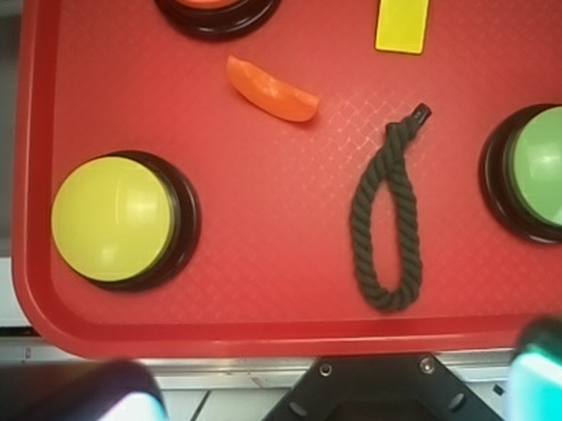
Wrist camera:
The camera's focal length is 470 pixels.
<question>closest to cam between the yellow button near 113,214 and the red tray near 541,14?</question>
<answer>The yellow button.</answer>
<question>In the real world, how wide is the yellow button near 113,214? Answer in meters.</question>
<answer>About 0.071 m.</answer>
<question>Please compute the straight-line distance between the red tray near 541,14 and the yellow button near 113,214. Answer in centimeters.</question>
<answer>About 30.2 cm.</answer>
